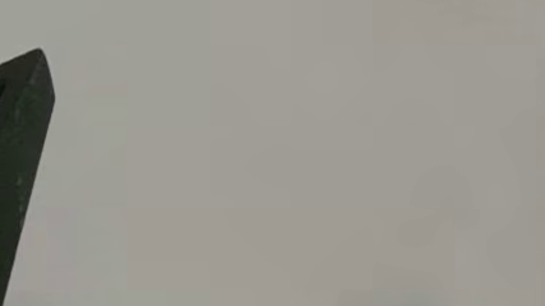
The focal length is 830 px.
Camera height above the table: 18 centimetres.
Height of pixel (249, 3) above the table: 0 centimetres.
